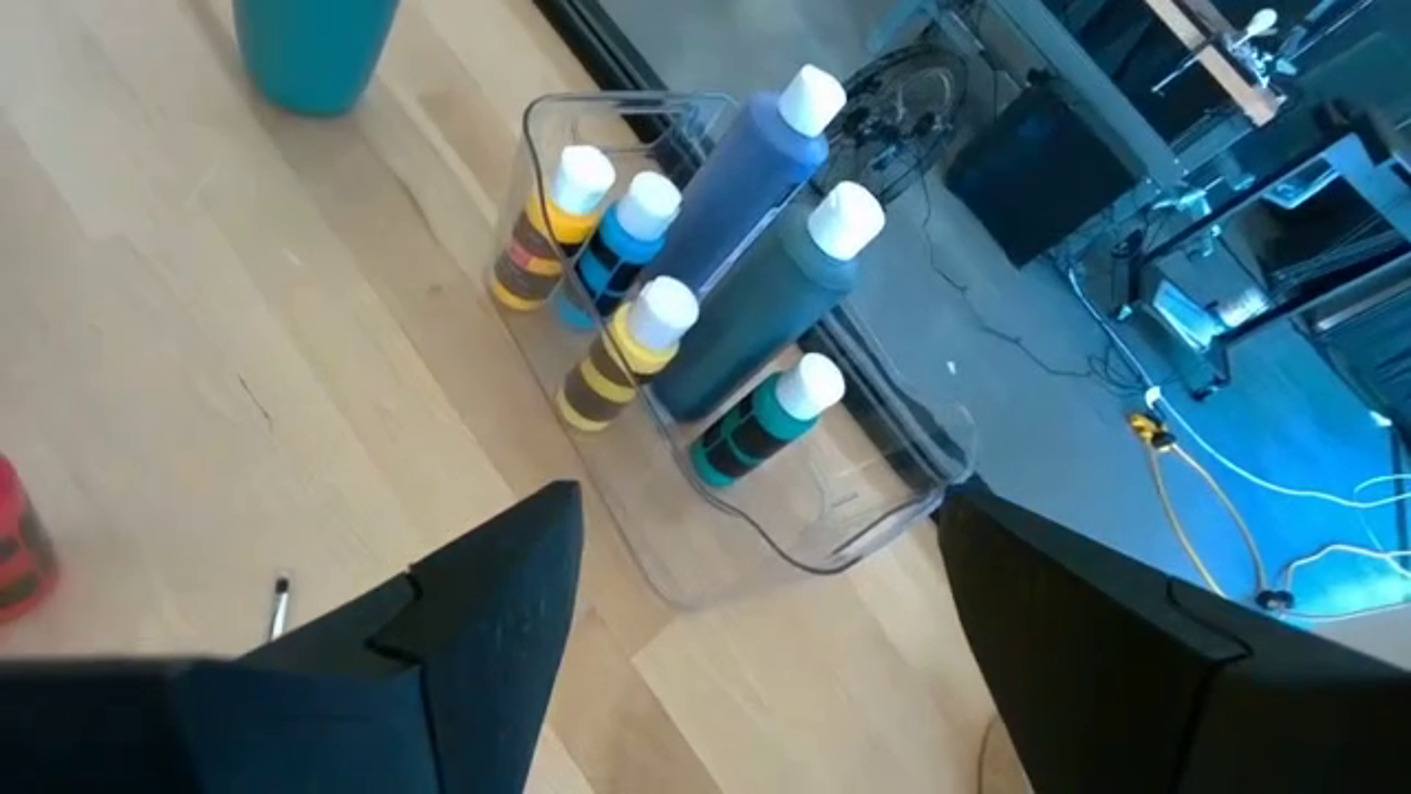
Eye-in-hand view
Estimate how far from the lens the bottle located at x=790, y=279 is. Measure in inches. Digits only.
12.8
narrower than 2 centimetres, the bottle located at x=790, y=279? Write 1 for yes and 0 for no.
0
